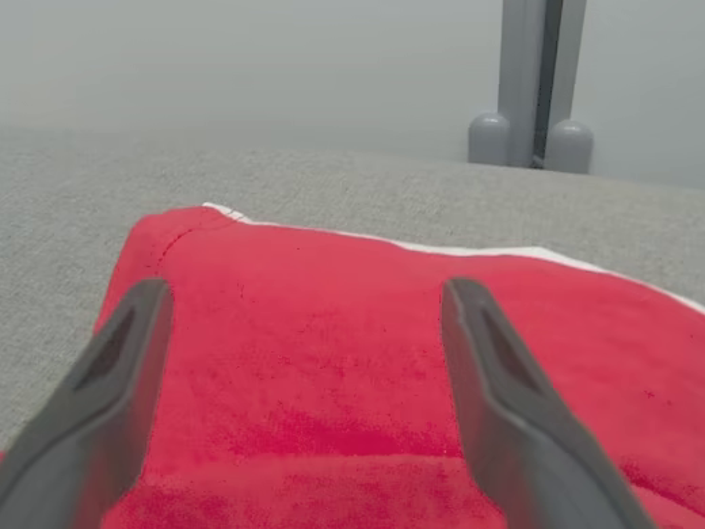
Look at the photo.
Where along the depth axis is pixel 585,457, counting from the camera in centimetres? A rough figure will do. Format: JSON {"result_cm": 7}
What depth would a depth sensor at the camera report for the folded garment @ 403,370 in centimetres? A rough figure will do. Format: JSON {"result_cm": 15}
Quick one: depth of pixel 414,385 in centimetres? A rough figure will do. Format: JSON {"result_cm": 15}
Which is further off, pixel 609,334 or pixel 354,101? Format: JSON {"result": "pixel 354,101"}
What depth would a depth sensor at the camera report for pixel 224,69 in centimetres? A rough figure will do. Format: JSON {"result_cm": 70}
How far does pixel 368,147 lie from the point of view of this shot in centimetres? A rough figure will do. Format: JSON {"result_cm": 70}
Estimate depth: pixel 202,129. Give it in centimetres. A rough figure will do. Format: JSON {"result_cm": 76}
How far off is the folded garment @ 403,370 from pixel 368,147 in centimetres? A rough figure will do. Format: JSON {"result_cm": 57}
